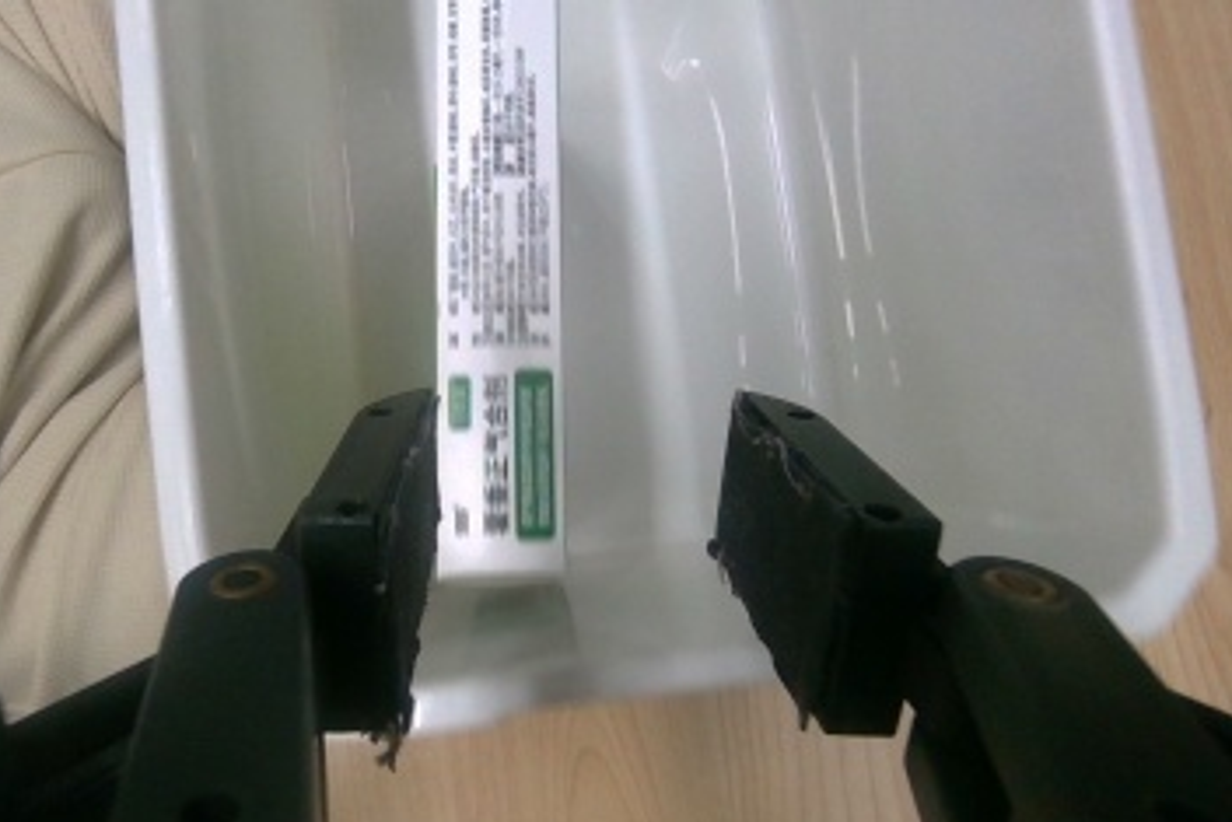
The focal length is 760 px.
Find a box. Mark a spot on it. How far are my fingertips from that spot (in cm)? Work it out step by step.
Where the fingertips would meet: pixel (566, 463), depth ≈ 11.2 cm
Box: pixel (502, 264), depth ≈ 14.4 cm
Forward = object depth − fingertip depth = 14.4 − 11.2 = 3.2 cm
Right of the fingertips ≈ -1.0 cm
Down from the fingertips ≈ -3.6 cm
Total distance = √(forward² + right² + down²) = √(3.2² + (-1.0)² + (-3.6)²) = 4.9 cm
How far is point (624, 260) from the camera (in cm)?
26.3
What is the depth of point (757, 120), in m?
0.266
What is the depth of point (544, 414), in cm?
14.2
